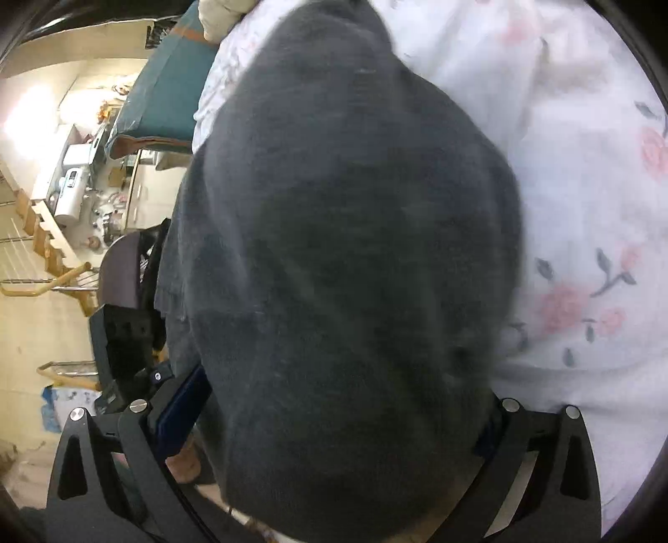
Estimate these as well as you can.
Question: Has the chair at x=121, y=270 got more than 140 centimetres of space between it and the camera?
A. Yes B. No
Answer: B

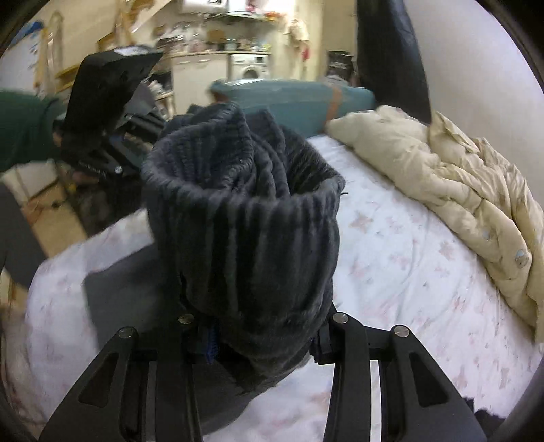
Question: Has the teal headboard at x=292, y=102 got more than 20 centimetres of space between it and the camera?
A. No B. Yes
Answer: B

